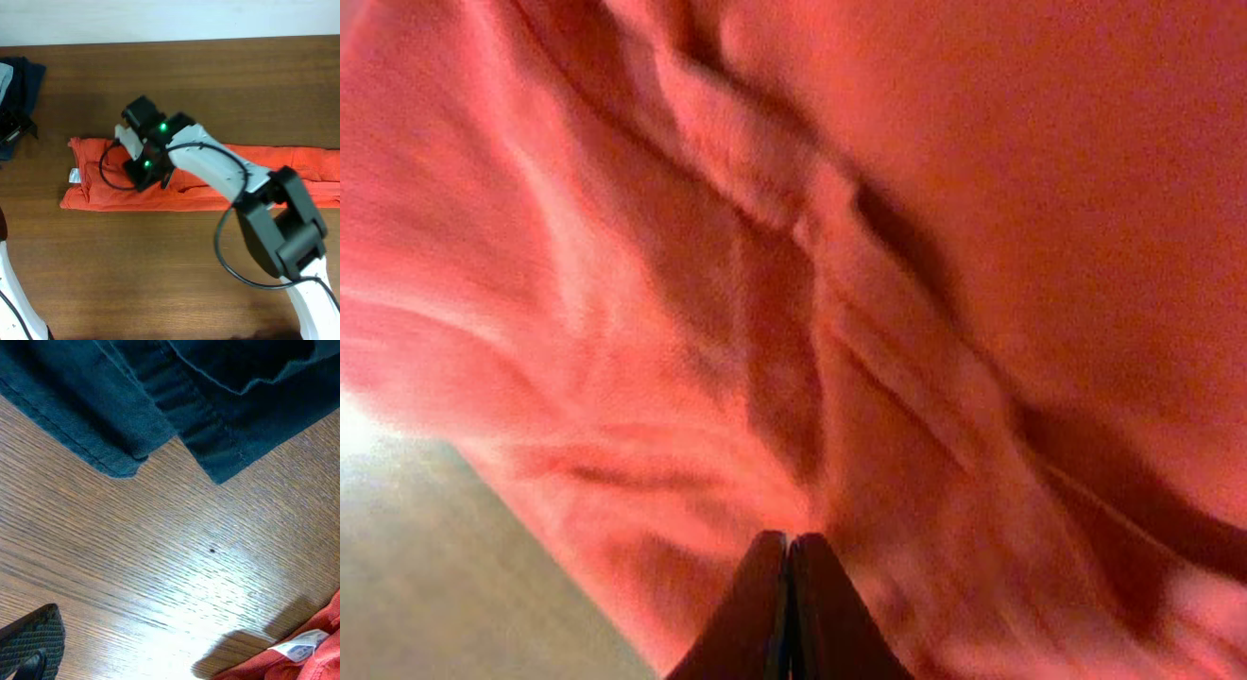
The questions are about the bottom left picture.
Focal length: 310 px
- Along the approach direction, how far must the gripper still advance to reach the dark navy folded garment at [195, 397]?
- Something like 0.7 inches.
